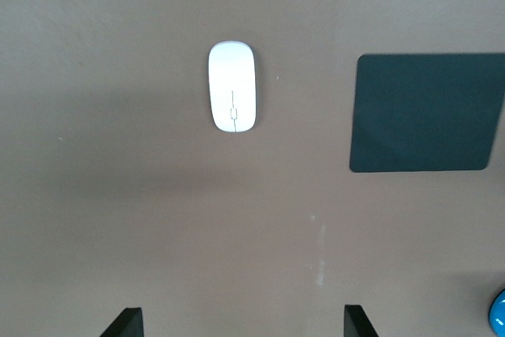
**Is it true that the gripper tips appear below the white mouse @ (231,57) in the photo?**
yes

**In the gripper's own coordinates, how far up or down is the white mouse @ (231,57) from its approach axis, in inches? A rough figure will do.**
8 inches up

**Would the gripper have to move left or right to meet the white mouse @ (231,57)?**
left

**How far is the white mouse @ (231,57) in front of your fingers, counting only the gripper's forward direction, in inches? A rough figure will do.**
11 inches

